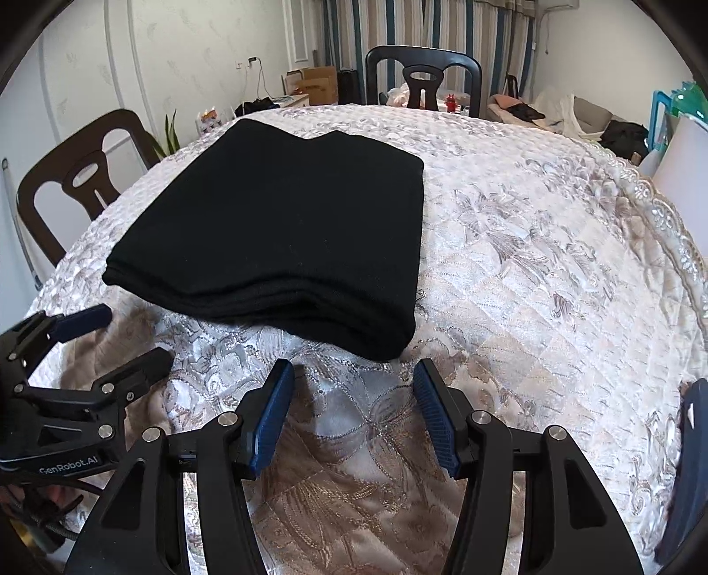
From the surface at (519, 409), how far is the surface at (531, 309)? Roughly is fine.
distance from the surface at (519, 409) to the surface at (531, 309) is roughly 6cm
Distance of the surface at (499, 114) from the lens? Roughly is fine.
The range from the camera to the surface at (499, 114) is 196cm.
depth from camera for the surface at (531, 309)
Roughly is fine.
Seen from the camera, the surface at (531, 309) lies at a depth of 12cm.
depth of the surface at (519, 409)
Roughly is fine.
From the viewpoint of this photo, the surface at (519, 409) is 9cm away.
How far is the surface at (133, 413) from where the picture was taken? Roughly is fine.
The distance between the lens and the surface at (133, 413) is 11cm.
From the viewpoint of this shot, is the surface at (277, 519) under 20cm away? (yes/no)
Yes.
